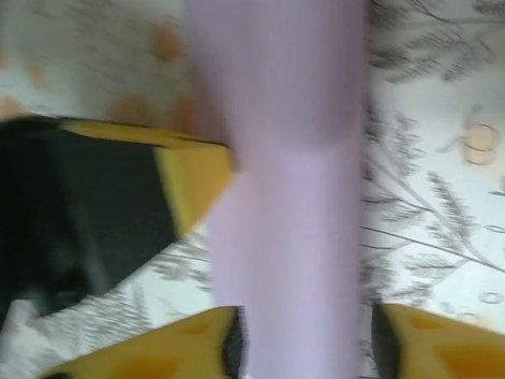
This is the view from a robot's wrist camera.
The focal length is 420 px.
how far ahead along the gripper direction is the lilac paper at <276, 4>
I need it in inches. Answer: roughly 3.7 inches
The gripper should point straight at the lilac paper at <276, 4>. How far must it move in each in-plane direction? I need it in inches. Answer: left 0.4 inches; up 2.3 inches
